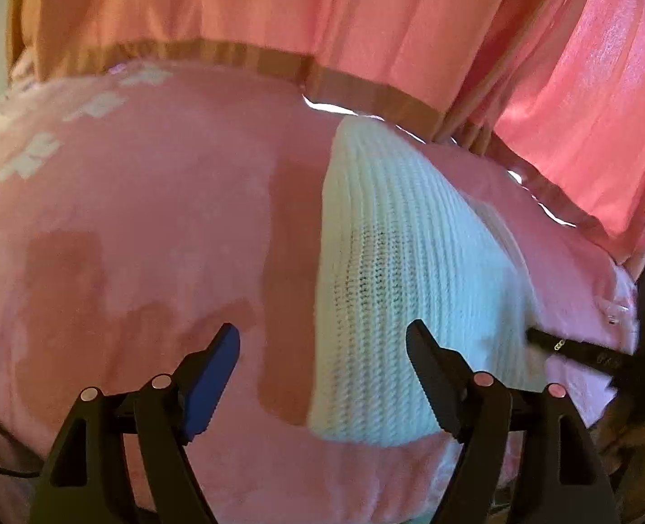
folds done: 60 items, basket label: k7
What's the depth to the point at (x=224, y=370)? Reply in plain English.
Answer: The point at (x=224, y=370) sits about 9.1 centimeters away.
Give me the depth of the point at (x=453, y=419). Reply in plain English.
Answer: Approximately 6.5 centimeters.
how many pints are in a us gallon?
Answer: 8 pints
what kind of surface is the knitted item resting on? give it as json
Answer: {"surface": "soft pink fabric, like a blanket or bedding"}
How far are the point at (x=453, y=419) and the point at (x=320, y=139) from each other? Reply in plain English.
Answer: Around 36.4 centimeters, point to point.
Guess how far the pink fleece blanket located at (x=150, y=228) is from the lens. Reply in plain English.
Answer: The camera is 21.1 centimeters from the pink fleece blanket located at (x=150, y=228).
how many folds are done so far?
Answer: 60 items have been folded so far.
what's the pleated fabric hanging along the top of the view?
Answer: a pink curtain
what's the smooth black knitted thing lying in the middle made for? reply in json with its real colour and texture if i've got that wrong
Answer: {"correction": "the knitted thing isn't smooth or black", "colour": "white", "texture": "ribbed", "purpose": "not clear from the photo"}
